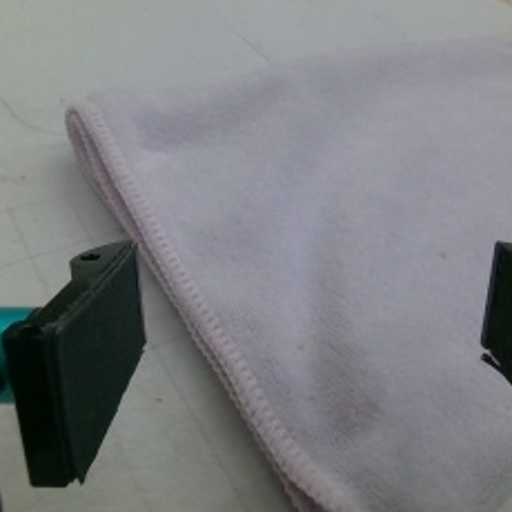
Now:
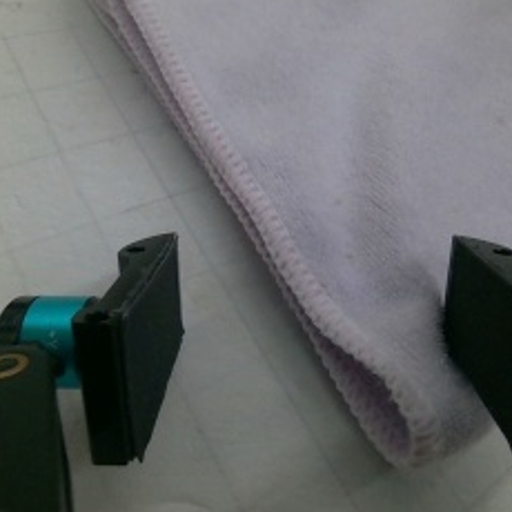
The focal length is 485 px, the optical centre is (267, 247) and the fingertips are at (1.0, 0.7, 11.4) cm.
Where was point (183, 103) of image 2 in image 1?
[163, 266]
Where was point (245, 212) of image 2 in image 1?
[219, 364]
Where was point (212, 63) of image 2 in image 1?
[188, 227]
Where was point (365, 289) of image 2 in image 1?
[326, 428]
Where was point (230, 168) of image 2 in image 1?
[205, 323]
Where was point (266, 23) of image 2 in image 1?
[233, 186]
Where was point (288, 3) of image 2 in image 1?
[251, 166]
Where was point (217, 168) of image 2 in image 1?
[193, 323]
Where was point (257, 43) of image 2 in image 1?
[226, 205]
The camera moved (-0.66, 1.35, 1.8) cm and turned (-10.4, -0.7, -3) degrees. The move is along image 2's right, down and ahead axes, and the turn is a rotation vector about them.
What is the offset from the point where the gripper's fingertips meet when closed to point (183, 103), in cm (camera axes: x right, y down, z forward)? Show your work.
In image 1: (163, 266)
Lens distortion: small
Without the rotation = (163, 266) rotated by (10.4, 0.7, 3) degrees = (170, 172)
Parallax in y = 172 - 103 = 69 px
Pixels from centre = 172 - 247 = -75 px
Depth = (focal length · move down - pixels from centre · move ahead) / parallax = (485 · 1.35 - (-75) · 1.8) / 69 = (654.75 - (-135)) / 69 = 789.75 / 69 = 11.4 cm
Right of the camera = (x - centre x) · depth / focal length = (183 - 267) · 11.4 / 485 = -2.0 cm
Down from the camera = (y - centre y) · depth / focal length = (103 - 247) · 11.4 / 485 = -3.4 cm
From the fingertips = (right, down, depth) - fingertips = (-2.0, -3.4, 11.4) - (1.0, 0.7, 11.4) = (-3.0, -4.1, 0.0) cm
Between the fingers? no
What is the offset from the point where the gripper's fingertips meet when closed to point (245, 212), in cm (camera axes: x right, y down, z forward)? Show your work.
In image 1: (219, 364)
Lens distortion: small
Without the rotation = (219, 364) rotated by (10.4, 0.7, 3) degrees = (223, 271)
Parallax in y = 271 - 212 = 59 px
Pixels from centre = 271 - 247 = 24 px
Depth = (focal length · move down - pixels from centre · move ahead) / parallax = (485 · 1.35 - 24 · 1.8) / 59 = (654.75 - 43.2) / 59 = 611.55 / 59 = 10.4 cm
Right of the camera = (x - centre x) · depth / focal length = (245 - 267) · 10.4 / 485 = -0.5 cm
Down from the camera = (y - centre y) · depth / focal length = (212 - 247) · 10.4 / 485 = -0.8 cm
From the fingertips = (right, down, depth) - fingertips = (-0.5, -0.8, 10.4) - (1.0, 0.7, 11.4) = (-1.5, -1.5, -1.0) cm
Between the fingers? maybe
